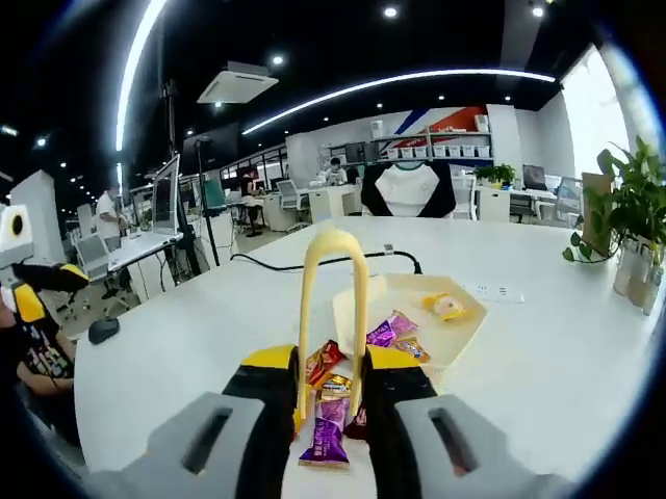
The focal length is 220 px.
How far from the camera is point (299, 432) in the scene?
5.70 inches

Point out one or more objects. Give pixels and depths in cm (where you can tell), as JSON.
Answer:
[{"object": "container", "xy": [468, 324], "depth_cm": 22.7}, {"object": "candies", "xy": [329, 437]}]

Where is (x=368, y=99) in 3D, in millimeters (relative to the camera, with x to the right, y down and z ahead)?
(893, -3421, 4134)

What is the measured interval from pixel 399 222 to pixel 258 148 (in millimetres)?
5646

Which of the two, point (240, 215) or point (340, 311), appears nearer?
point (340, 311)

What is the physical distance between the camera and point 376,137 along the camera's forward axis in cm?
456.8

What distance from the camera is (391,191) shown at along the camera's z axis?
102.9cm

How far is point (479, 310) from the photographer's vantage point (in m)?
0.232

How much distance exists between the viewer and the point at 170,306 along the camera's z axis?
38.5 centimetres

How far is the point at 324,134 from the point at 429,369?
623.8 cm

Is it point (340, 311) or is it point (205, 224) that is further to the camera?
point (205, 224)

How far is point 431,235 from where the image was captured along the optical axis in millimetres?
647

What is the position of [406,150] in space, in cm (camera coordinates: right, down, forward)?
(170.4, -218.6, 433.7)

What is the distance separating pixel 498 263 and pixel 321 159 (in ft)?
18.914

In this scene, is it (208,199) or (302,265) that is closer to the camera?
(302,265)

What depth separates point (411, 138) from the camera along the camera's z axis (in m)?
4.297

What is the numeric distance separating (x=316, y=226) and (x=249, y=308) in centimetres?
63.2

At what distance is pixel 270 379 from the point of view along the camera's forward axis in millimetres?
70
